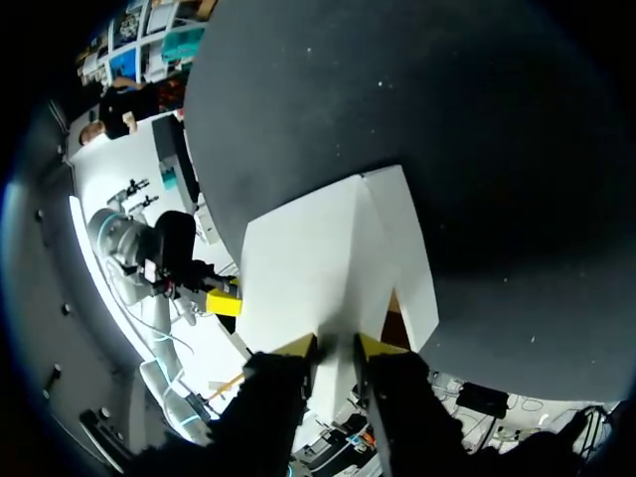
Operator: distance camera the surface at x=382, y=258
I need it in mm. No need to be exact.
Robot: approximately 111 mm
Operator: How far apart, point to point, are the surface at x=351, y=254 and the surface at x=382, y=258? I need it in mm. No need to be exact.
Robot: approximately 21 mm
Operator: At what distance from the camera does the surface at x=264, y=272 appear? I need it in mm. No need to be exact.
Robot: approximately 177 mm
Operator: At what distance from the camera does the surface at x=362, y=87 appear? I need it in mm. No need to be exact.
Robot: approximately 112 mm
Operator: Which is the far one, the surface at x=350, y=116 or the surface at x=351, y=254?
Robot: the surface at x=350, y=116
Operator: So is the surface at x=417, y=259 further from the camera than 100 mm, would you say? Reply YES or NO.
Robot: YES
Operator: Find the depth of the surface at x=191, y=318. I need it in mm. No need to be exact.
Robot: approximately 1356 mm
